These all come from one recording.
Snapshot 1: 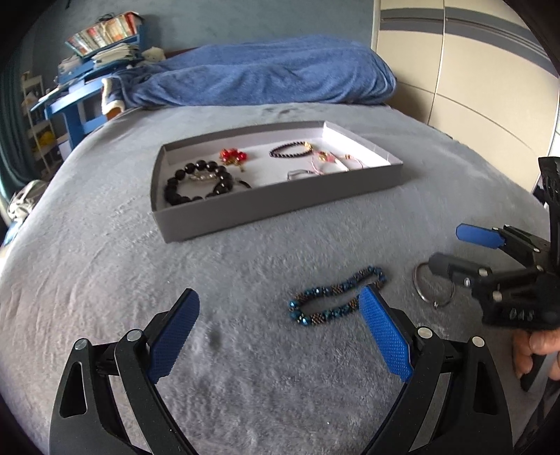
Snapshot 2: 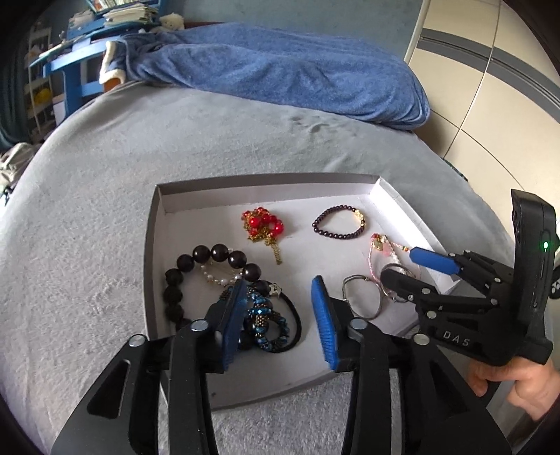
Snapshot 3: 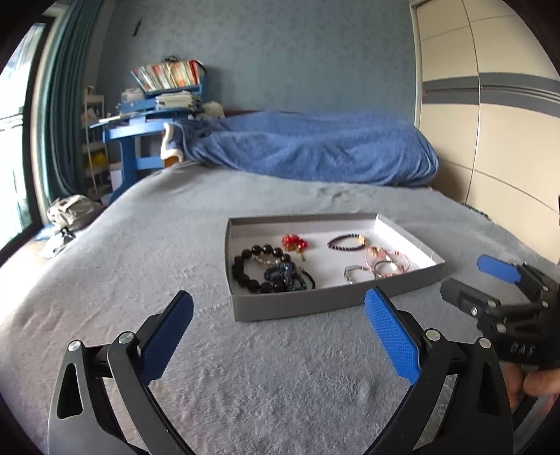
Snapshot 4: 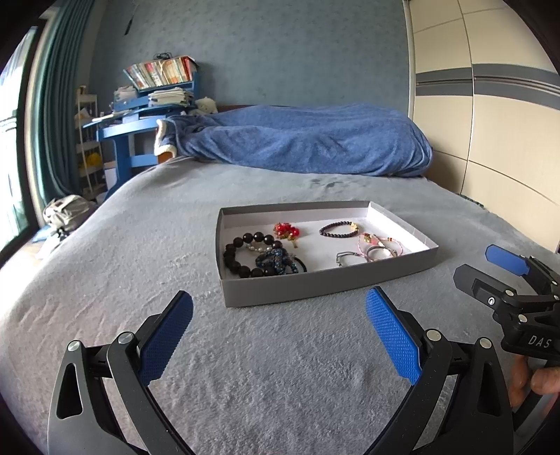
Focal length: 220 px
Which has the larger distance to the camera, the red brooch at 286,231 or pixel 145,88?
pixel 145,88
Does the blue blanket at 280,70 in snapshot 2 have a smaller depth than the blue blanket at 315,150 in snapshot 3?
Yes
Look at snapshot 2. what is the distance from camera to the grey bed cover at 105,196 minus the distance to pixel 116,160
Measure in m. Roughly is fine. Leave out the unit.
-0.05
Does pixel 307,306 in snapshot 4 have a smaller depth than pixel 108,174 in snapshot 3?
Yes
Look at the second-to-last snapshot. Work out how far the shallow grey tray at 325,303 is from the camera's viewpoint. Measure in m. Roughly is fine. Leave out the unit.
0.21
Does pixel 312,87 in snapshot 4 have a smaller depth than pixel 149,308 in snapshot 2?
No
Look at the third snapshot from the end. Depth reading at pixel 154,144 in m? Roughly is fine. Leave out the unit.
0.29
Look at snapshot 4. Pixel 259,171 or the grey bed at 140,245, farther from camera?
pixel 259,171
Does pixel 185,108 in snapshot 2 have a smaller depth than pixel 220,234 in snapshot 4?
No
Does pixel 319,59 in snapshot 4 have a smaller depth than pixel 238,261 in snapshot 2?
No
